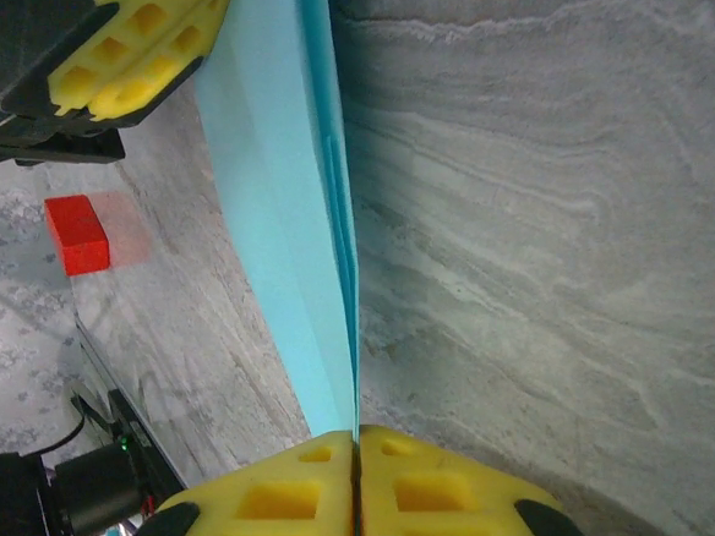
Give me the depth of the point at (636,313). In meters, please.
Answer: 0.068 m
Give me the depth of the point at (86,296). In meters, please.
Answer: 0.500 m
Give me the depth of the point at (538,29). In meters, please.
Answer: 0.070 m
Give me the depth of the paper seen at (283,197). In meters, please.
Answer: 0.129 m
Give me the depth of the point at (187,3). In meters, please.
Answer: 0.106 m
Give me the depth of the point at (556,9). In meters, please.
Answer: 0.068 m
